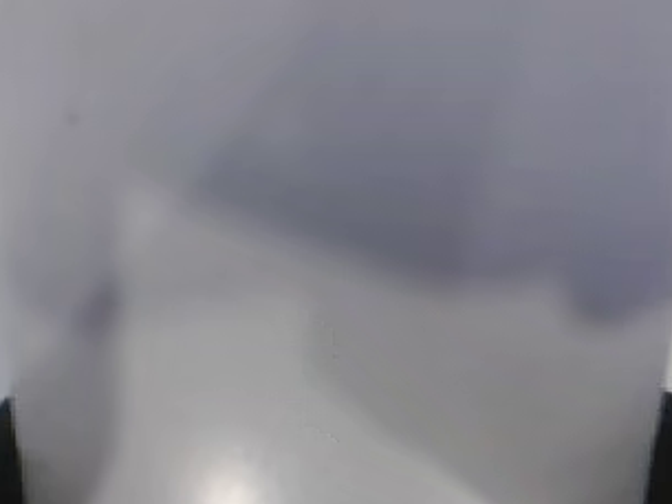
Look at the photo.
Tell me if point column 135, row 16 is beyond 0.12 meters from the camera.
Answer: Nope
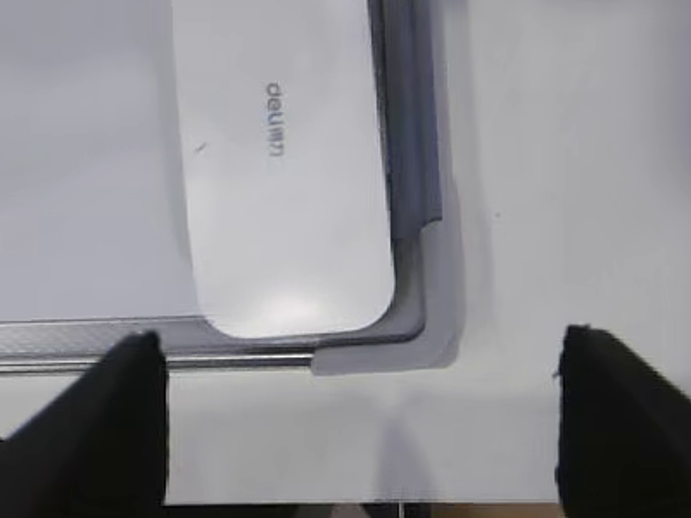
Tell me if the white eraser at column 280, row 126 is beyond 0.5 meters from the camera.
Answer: Nope
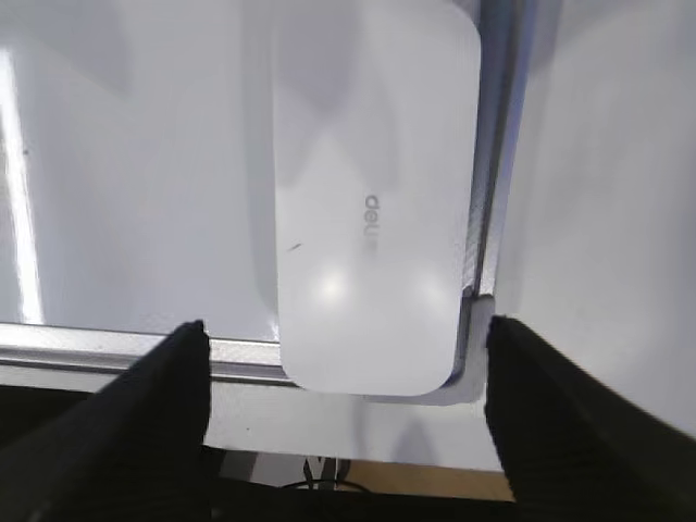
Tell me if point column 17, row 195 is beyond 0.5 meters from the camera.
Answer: Nope
